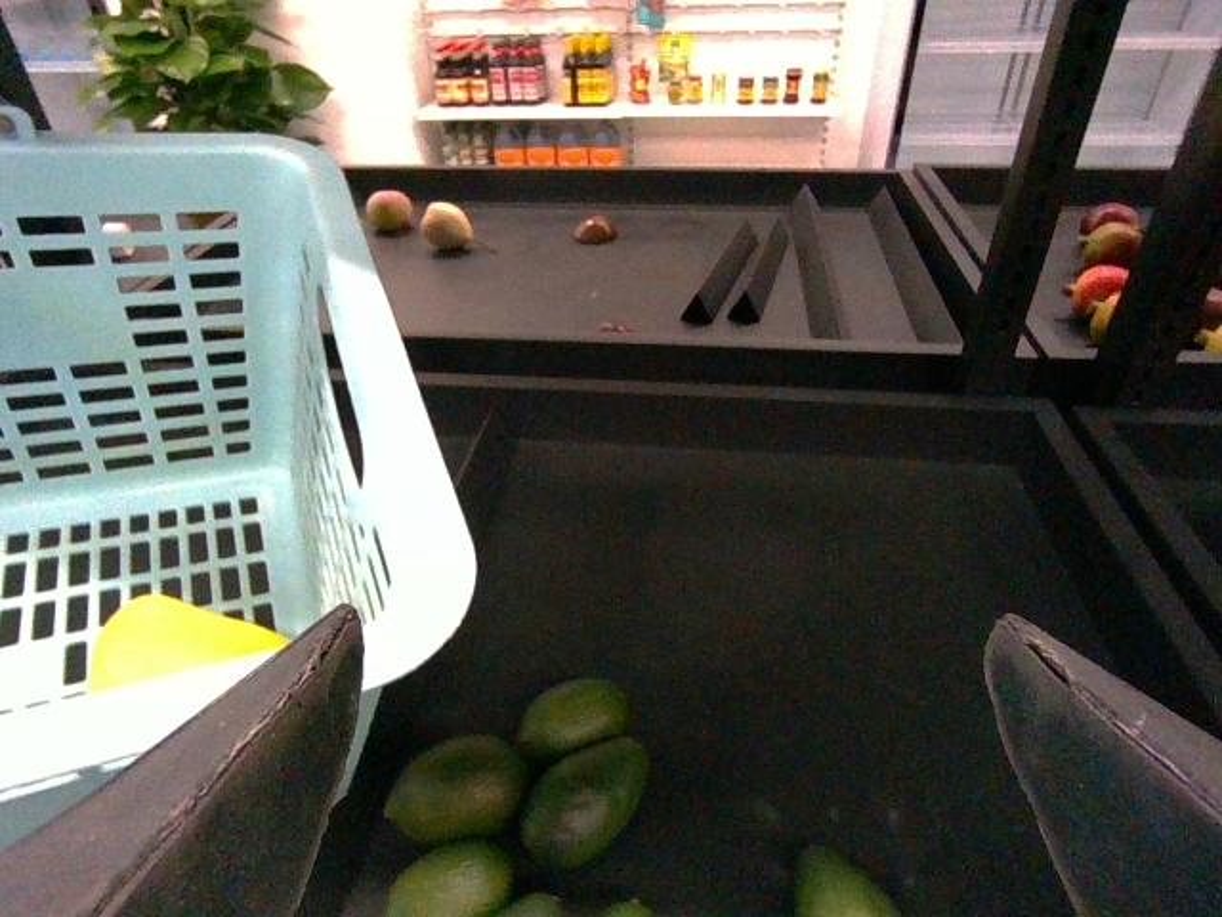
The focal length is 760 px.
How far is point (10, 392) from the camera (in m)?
0.33
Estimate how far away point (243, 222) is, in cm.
32.9
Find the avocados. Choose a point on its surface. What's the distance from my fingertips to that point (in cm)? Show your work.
Where the fingertips would meet: pixel (671, 638), depth ~ 10.0 cm
Avocados: pixel (581, 799), depth ~ 45.7 cm
Forward = object depth - fingertip depth = 45.7 - 10.0 = 35.7 cm
Right of the fingertips ~ -2.6 cm
Down from the fingertips ~ 17.7 cm
Distance = sqrt(forward**2 + right**2 + down**2) = sqrt(35.7**2 + (-2.6)**2 + 17.7**2) = 39.9 cm
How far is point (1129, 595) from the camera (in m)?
0.58
